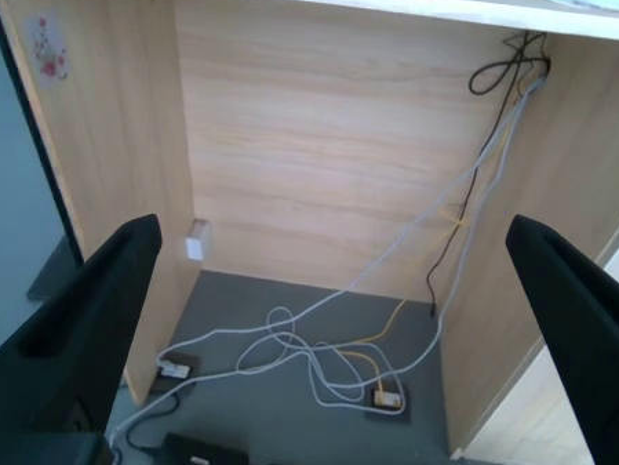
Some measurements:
Which is the far one, the surface at [523, 409] or the surface at [226, 171]?
The surface at [226, 171].

Distance from camera to the surface at [317, 69]: does it exceed 60 in? Write 1 for yes and 0 for no.
0

Report the depth value at the surface at [423, 215]. I need it in inches.
Around 47.4 in.

I want to know how far the surface at [306, 53] is from the camera. I need it in inches.
38.2 in from the camera.

Report the depth value at the surface at [487, 215]. I need it in inches.
Approximately 42.4 in.

how far away is the surface at [523, 409] from the surface at [389, 218]
I need it in inches.
They're about 21.6 in apart.

Estimate how far from the lens the surface at [389, 218] is. I need it in inches.
Its depth is about 48.2 in.

